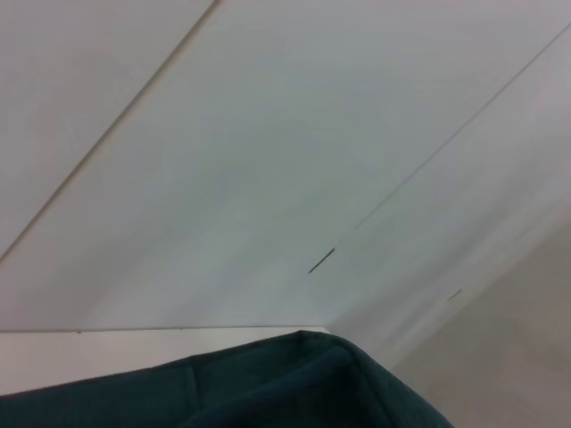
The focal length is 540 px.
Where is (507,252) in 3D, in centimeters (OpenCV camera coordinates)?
(53.9, 8.6, 129.8)

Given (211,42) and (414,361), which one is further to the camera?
(414,361)

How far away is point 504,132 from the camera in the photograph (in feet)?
2.156

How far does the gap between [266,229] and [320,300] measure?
284 mm

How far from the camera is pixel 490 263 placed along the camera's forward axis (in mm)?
1276

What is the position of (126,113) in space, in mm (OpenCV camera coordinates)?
(-84, -56, 298)

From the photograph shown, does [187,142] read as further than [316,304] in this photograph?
No

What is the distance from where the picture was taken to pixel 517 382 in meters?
1.462

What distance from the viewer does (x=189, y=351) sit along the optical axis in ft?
1.803

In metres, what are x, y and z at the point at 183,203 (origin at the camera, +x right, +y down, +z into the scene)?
(-0.070, -0.009, 0.394)

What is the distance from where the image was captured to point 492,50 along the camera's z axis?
1.584 ft

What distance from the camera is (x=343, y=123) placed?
433mm

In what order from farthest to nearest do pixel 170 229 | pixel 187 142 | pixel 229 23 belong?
pixel 170 229, pixel 187 142, pixel 229 23

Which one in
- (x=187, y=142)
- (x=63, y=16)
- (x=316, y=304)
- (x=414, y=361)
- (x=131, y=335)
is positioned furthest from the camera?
(x=414, y=361)

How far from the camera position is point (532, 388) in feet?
4.733

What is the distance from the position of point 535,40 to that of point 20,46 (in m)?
0.462

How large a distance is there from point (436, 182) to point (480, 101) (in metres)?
0.131

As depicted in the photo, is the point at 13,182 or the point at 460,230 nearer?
the point at 13,182

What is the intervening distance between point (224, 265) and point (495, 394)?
1238mm

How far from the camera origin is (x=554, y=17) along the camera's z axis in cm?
50.5

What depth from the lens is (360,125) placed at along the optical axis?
1.481ft

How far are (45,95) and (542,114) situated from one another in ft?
2.015

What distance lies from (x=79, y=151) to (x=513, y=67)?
1.394ft
